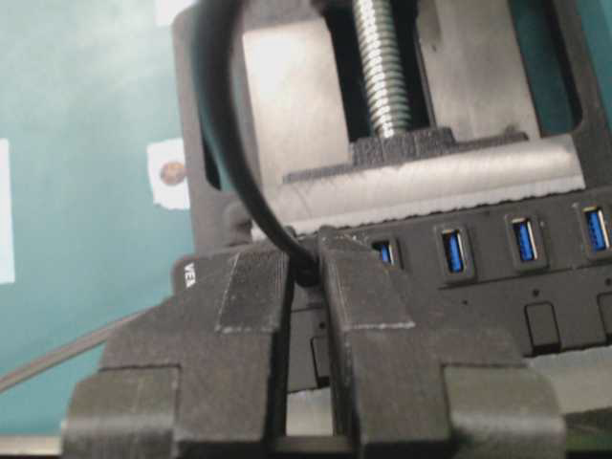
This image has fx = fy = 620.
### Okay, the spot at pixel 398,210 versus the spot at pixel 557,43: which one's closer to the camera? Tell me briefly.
the spot at pixel 398,210

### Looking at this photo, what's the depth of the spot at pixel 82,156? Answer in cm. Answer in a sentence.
I'd say 26.4 cm.

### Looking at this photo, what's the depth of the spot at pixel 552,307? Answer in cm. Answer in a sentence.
It's 17.9 cm away.

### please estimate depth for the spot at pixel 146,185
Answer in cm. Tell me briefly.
About 25.8 cm from the camera.

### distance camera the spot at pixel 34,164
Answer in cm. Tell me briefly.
About 26.6 cm.

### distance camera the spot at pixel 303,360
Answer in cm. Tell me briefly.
Approximately 18.2 cm.

